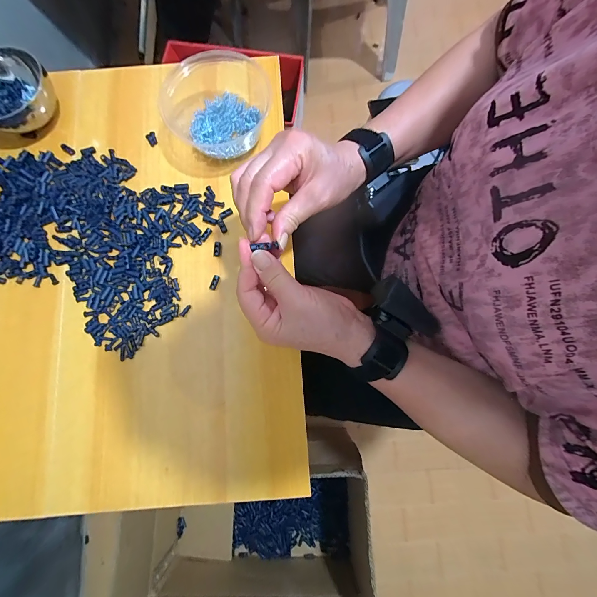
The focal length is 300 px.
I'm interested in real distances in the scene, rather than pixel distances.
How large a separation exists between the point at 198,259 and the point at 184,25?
34.94 inches

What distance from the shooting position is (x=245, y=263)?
0.258m

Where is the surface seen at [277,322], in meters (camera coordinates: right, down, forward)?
(-0.019, 0.021, 0.261)

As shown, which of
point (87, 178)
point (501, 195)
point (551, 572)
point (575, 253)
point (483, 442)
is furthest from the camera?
point (551, 572)

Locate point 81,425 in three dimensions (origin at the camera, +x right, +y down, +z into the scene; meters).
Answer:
(-0.248, 0.146, 0.339)

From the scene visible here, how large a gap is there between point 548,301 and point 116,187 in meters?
0.485

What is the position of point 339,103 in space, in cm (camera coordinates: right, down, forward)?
(14.1, -66.3, 100.8)

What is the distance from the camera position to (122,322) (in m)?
0.368

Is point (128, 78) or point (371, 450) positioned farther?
point (371, 450)

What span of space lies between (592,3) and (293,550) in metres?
0.990

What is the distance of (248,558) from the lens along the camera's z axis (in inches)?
28.60

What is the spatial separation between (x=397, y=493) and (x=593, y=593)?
47.8 centimetres

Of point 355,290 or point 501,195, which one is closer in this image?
point 501,195

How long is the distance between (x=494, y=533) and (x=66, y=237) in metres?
1.138

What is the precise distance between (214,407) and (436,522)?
2.529 feet

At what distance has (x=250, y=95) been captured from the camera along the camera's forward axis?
43.1 centimetres

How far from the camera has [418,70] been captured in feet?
3.993

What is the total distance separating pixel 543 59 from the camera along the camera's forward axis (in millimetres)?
213

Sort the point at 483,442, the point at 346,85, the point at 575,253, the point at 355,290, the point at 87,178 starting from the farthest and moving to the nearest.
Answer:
the point at 346,85, the point at 355,290, the point at 87,178, the point at 483,442, the point at 575,253

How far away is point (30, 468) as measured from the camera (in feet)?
1.081

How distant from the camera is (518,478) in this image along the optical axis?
0.266 m

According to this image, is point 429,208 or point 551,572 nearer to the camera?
point 429,208

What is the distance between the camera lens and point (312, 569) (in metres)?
0.680
